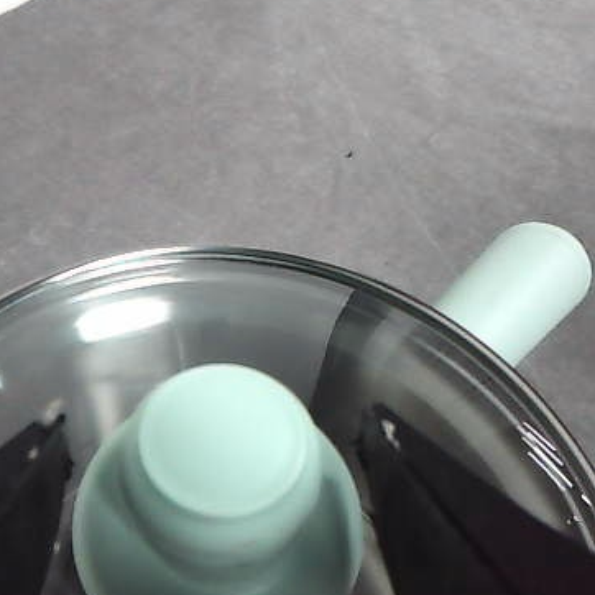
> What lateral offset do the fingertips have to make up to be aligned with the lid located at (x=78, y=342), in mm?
I'd say 36 millimetres to the left.
